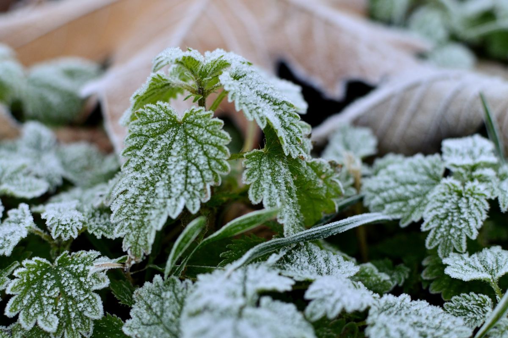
(1) Could you estimate how far the green leaf seen at <307, 237> is from the camera, in cm? Answer in JSON.
Solution: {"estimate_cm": 14.7}
